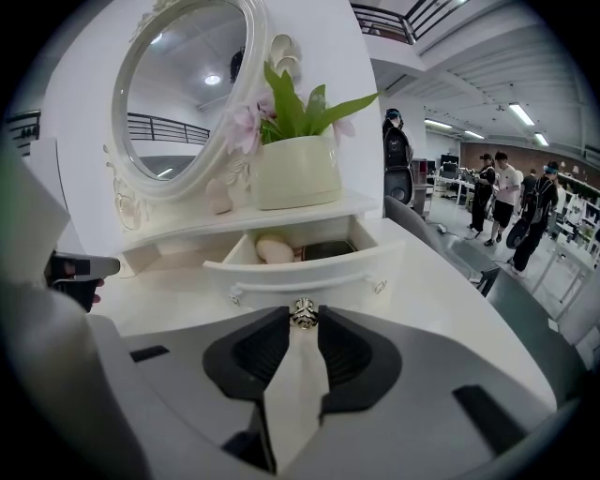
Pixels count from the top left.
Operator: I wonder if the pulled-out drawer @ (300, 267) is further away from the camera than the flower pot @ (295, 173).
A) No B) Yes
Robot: A) No
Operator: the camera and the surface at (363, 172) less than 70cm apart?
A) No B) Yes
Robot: B) Yes
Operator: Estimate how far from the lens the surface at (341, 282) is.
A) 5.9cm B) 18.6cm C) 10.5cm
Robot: C) 10.5cm
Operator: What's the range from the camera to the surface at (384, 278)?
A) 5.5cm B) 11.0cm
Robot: B) 11.0cm
